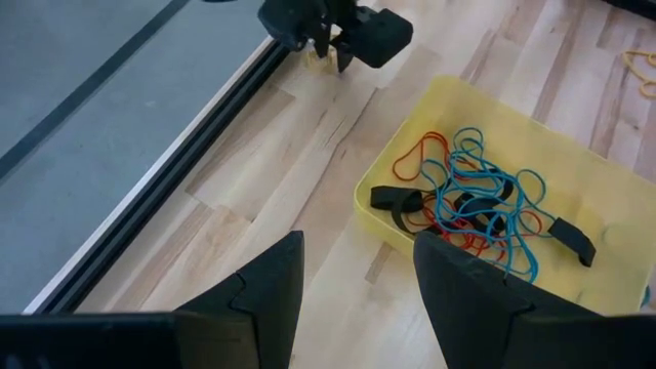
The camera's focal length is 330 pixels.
Seen from the camera, the point at [25, 214] lies at a depth of 120.5 cm.
The z-distance from the camera to the point at [487, 251] is 34.8 cm.
From where the picture was taken, the point at [514, 187] is about 36.8 cm away.
Weighing the point at [31, 187] against the point at [522, 224] for camera distance, the nearer is the point at [522, 224].
The scene depth at the point at [597, 142] is 40.6 cm.
In camera coordinates, the point at [515, 165] has a depth of 39.0 cm.
